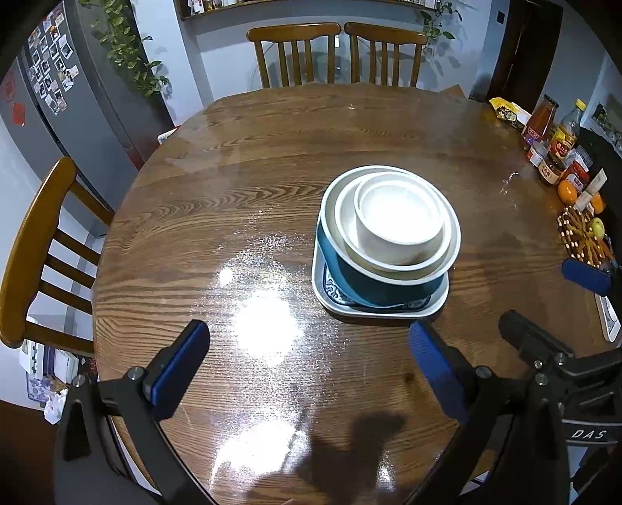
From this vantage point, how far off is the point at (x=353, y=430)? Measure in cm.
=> Somewhere near 18 cm.
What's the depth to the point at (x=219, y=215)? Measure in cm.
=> Roughly 31 cm from the viewpoint.
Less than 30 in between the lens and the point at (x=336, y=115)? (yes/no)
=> yes
